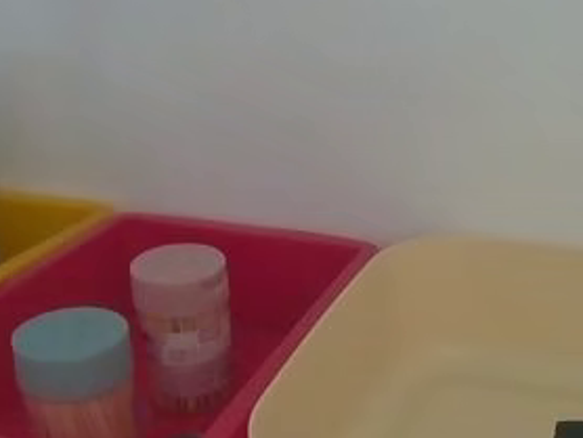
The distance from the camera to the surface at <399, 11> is 0.45 m.
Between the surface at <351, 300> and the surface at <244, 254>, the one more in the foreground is the surface at <351, 300>.
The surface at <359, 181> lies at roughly 0.49 m from the camera.
